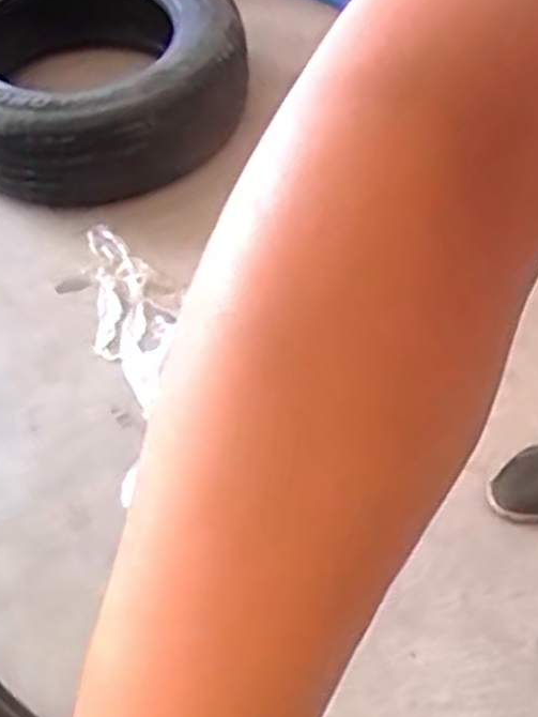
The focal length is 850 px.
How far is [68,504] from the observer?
117.5 cm

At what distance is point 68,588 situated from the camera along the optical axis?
1095mm

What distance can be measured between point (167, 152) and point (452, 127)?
130.2 centimetres

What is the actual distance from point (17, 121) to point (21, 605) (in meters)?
0.735

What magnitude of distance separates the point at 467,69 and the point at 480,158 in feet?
0.071

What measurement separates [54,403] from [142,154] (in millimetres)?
433

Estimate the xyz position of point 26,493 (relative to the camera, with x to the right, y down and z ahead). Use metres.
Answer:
(-0.333, 0.191, 1.210)

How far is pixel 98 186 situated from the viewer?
1461mm

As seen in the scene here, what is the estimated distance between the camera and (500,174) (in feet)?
0.717

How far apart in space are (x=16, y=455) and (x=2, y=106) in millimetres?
554

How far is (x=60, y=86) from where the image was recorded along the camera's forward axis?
1463 millimetres

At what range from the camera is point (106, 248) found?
1.457m

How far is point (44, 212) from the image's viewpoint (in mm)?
1524

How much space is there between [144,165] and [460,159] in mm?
1293

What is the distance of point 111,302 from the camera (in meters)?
1.382

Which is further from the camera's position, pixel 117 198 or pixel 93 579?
pixel 117 198

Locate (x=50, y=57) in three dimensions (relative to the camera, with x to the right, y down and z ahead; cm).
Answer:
(-39.2, -54.5, 166.2)

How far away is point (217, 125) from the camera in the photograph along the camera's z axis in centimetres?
152.4

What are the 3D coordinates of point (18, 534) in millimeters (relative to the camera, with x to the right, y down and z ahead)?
(-331, 237, 1160)
